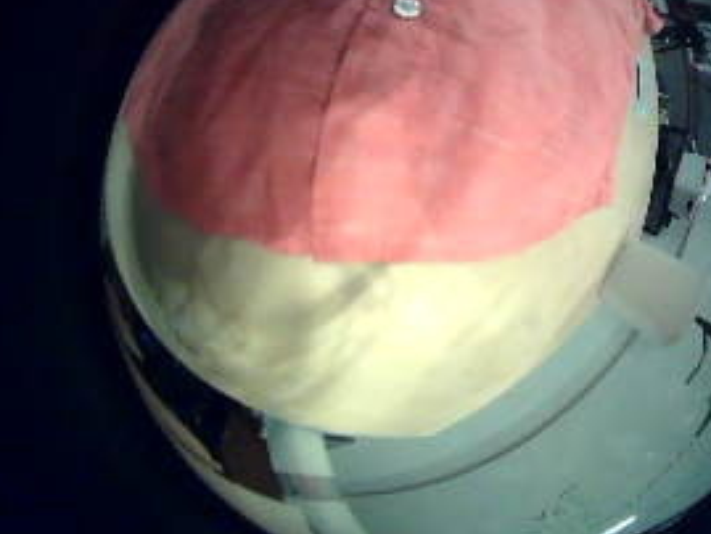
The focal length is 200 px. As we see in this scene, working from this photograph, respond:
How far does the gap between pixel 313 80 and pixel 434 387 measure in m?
0.306

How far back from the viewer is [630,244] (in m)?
0.123

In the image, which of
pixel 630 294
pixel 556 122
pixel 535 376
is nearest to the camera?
pixel 556 122

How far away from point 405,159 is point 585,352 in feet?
3.317

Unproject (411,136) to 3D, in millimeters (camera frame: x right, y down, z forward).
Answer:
(20, -57, 74)

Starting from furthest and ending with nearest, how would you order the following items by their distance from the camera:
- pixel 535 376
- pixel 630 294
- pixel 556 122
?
pixel 535 376, pixel 630 294, pixel 556 122

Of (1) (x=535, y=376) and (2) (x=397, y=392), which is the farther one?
(1) (x=535, y=376)

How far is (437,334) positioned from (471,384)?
187mm

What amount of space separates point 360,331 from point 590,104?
25.4 cm

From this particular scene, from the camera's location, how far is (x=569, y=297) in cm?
17.7

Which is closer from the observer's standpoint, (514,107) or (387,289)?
(514,107)

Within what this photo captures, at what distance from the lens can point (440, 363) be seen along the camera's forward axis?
0.646ft

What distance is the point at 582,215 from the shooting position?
0.304ft

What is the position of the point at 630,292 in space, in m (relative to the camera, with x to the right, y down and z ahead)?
(0.454, 0.090, 0.121)

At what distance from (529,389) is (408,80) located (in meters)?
1.020

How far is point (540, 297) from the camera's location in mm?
160

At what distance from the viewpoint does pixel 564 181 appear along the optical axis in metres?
0.078

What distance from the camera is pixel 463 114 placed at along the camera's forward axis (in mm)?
66

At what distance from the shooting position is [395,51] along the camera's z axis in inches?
2.10

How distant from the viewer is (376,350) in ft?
0.551

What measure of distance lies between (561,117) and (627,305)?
410 millimetres

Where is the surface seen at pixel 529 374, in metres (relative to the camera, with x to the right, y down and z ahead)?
(0.646, 0.514, 0.582)

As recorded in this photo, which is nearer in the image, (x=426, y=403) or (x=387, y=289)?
(x=387, y=289)
